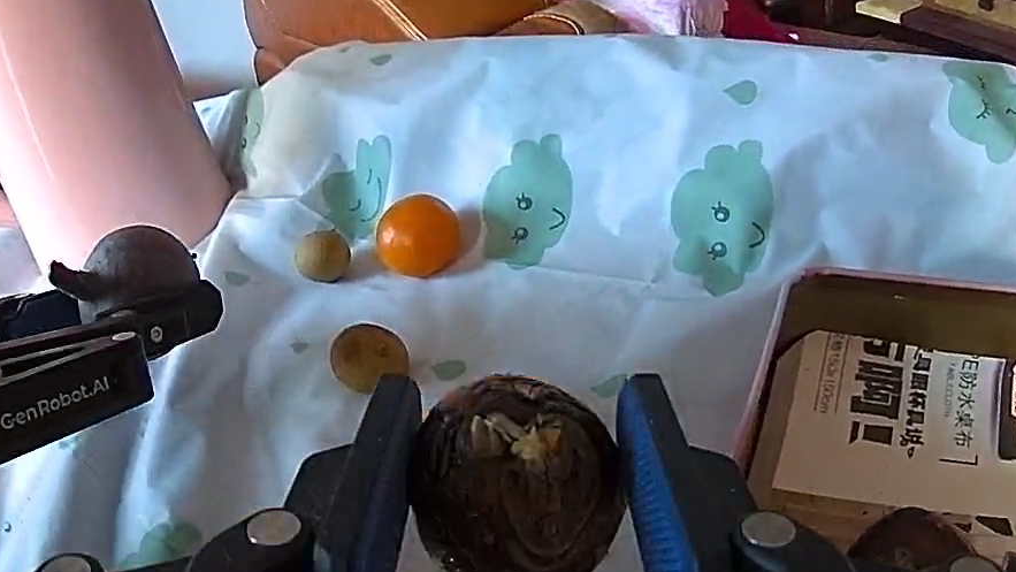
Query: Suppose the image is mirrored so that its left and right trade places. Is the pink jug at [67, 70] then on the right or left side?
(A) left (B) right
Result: B
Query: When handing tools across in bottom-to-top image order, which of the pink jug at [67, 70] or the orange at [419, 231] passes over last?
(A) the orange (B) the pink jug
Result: B
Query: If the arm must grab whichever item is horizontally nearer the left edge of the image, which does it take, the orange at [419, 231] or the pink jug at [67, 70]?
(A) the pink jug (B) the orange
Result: A
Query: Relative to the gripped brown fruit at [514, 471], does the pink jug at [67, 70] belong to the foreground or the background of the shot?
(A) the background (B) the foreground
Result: A
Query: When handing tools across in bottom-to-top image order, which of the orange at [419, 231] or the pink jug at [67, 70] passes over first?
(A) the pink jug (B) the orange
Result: B
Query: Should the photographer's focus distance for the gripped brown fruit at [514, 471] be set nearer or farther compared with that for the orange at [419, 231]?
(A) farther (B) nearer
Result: B
